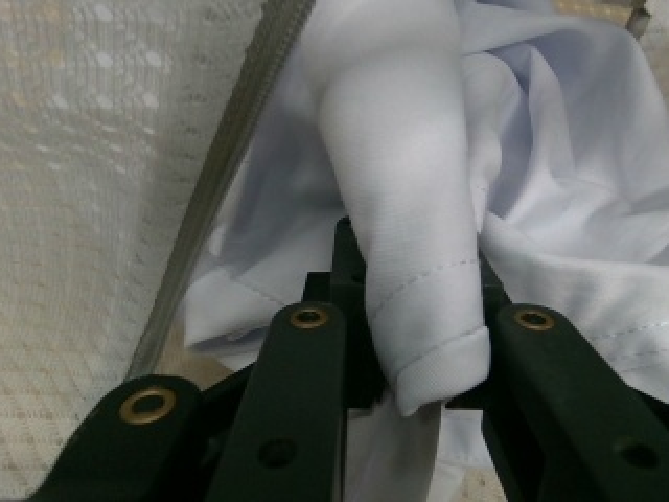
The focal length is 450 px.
Which is further into the scene, the spot at (578, 467) or the cloth seen at (417, 210)? the cloth seen at (417, 210)
In this photo, does the spot at (362, 199) lie less than 20 centimeters from the point the shot was taken from? Yes or no? yes
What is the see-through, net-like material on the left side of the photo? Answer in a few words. White mesh fabric
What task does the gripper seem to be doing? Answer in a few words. Gripping a piece of fabric
If I drew a straight line from the spot at (28, 438) to the spot at (391, 141), how long would it be? 13 centimeters
From the camera, how far is the spot at (391, 141)? 8 centimeters
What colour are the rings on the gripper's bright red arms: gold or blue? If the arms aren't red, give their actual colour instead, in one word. Black
